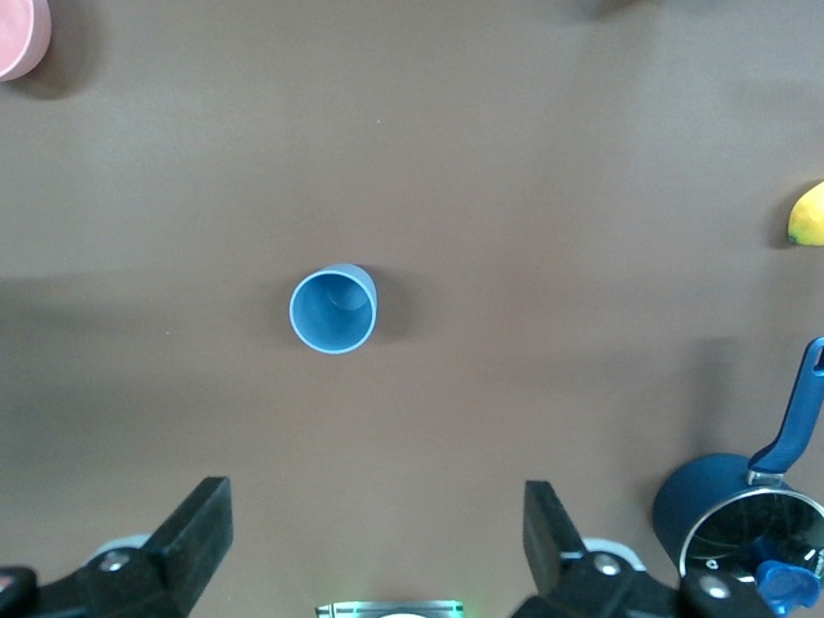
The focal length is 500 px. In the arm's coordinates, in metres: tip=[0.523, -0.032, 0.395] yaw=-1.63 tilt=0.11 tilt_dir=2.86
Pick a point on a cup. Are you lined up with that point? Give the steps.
Cup: at (332, 308)
Spot straight below the gripper: (410, 284)
Error right in the image ~ -0.084 m
Error up in the image ~ -0.023 m
Image right, in the arm's axes = (cos(yaw), sin(yaw)) = (cos(-1.63), sin(-1.63)) = (-0.059, -0.998)
Image up, in the arm's axes = (-sin(yaw), cos(yaw)) = (0.998, -0.059)
Move = error right * image right + error up * image up = -0.084 * (-0.059, -0.998) + (-0.023) * (0.998, -0.059) = (-0.018, 0.085) m
Goal = tip + move = (0.523, -0.032) + (-0.018, 0.085) = (0.505, 0.053) m
Distance to move = sqrt((-0.018)**2 + 0.085**2) = 0.087 m
Lined up (within 0.02 m)? 0.087 >= 0.02, so no
